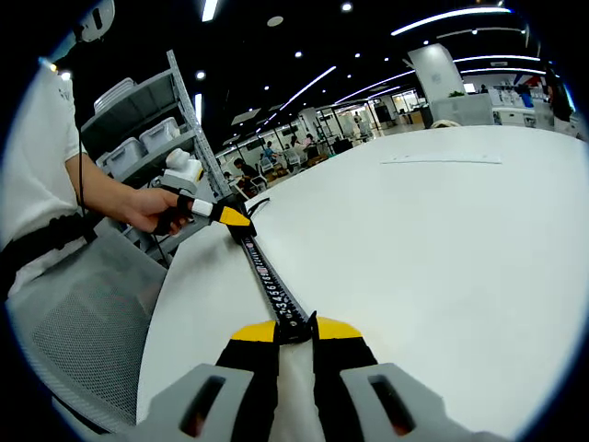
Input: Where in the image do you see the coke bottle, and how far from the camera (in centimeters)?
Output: No coke bottle visible.
Input: In this picture, how far from the camera is point <325, 71>? Use centimeters.
Output: 372.0
Input: is point <392, 177> closer than 80 centimetres to the camera
(yes/no)
Output: Yes.
